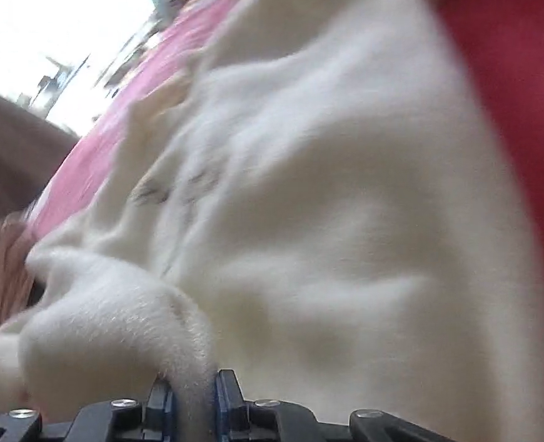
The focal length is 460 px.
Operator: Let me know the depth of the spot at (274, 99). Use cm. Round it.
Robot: 34 centimeters
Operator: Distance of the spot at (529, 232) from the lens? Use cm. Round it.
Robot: 15 centimeters
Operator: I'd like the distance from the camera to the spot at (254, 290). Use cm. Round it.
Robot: 24 centimeters
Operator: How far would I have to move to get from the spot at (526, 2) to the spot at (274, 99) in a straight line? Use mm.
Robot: 195 millimeters
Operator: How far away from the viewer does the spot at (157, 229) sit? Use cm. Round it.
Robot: 38 centimeters
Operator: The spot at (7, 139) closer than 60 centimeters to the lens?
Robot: nope
